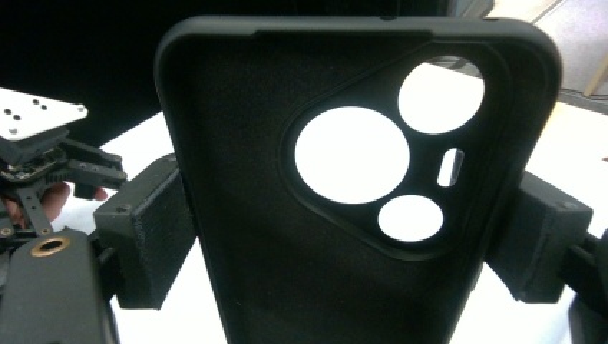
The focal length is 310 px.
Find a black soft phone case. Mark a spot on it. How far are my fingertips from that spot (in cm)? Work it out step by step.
Where the fingertips would meet: pixel (328, 195), depth ≈ 11.2 cm
Black soft phone case: pixel (320, 283), depth ≈ 9.3 cm
Forward = object depth - fingertip depth = 9.3 - 11.2 = -1.9 cm
Right of the fingertips ≈ -0.4 cm
Down from the fingertips ≈ 2.5 cm
Straight-line distance = √(forward² + right² + down²) = √((-1.9)² + (-0.4)² + 2.5²) = 3.2 cm
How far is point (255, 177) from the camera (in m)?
0.079
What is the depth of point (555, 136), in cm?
36.5
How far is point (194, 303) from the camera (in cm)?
29.5
